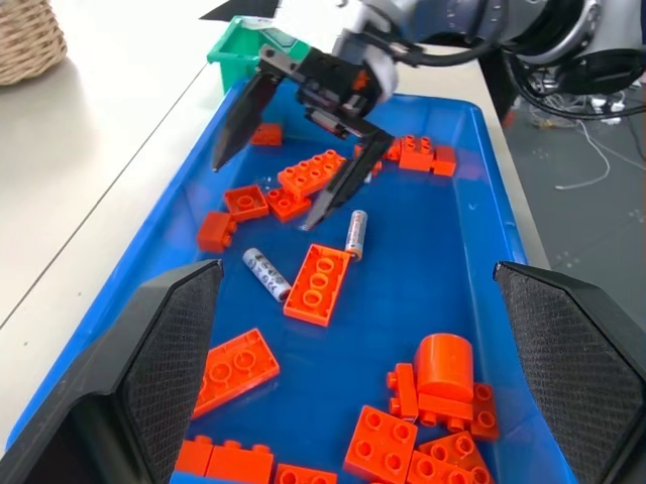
which nearer pixel (474, 170) or pixel (303, 424): pixel (303, 424)
pixel (259, 226)-pixel (232, 297) closer to camera: pixel (232, 297)
additional distance pixel (249, 237) beyond pixel (548, 323): 222 millimetres
pixel (159, 261) camera distance: 242 millimetres
line length pixel (249, 237) to pixel (303, 424): 142 millimetres
